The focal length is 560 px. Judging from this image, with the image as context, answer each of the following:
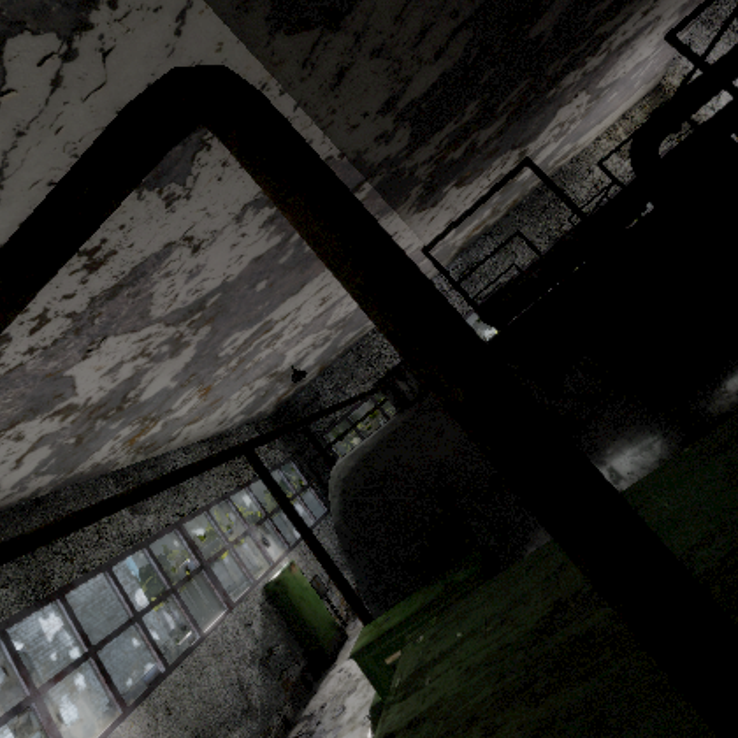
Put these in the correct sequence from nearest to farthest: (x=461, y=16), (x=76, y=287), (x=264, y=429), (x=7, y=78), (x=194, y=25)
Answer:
(x=7, y=78)
(x=194, y=25)
(x=76, y=287)
(x=461, y=16)
(x=264, y=429)

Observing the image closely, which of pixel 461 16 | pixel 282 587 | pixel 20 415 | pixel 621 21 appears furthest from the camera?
pixel 282 587

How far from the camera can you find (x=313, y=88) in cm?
569

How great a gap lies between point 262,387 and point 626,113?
15285 mm

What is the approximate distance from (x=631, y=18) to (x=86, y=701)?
41.9 meters

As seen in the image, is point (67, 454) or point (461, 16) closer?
point (461, 16)

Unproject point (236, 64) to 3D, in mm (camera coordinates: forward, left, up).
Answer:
(4568, 1169, 2685)

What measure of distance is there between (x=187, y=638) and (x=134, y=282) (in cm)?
3776

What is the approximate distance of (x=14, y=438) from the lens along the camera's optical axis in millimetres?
7891

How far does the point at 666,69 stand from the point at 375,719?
19646mm

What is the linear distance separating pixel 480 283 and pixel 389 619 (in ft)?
56.4

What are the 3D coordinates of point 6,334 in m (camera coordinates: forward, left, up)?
(5.56, 3.89, 0.38)

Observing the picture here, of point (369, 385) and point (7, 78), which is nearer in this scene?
point (7, 78)

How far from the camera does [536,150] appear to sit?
49.9 feet

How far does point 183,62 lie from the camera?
4.13 metres

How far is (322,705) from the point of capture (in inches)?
504

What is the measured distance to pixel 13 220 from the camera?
4.27m

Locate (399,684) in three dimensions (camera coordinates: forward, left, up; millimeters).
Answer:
(2070, -84, -1058)

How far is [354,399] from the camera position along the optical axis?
11.1 meters

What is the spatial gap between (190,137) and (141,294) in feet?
8.47

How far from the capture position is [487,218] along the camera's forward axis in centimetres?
1871

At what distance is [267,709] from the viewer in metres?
12.8

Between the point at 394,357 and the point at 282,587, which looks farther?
the point at 394,357
